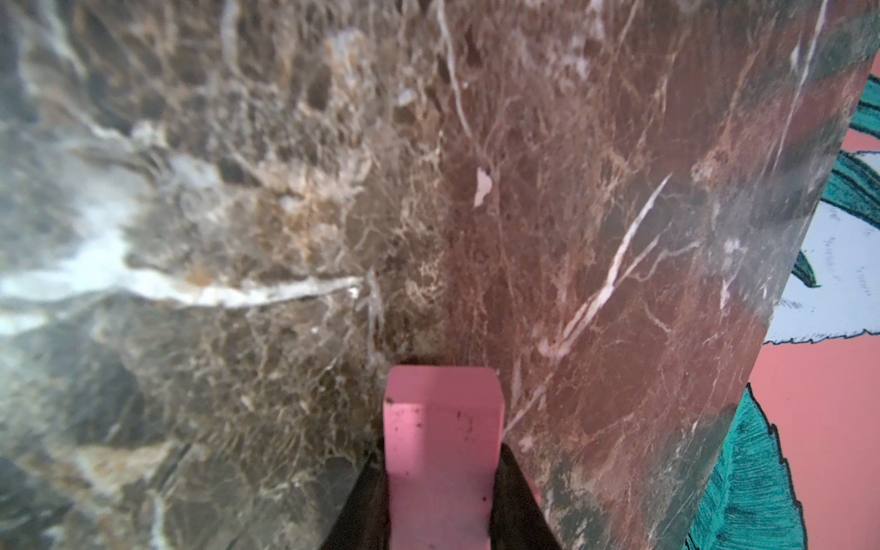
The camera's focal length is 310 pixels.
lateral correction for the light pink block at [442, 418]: right 1 mm
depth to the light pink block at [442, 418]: 73 mm
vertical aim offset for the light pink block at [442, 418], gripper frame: up 28 mm
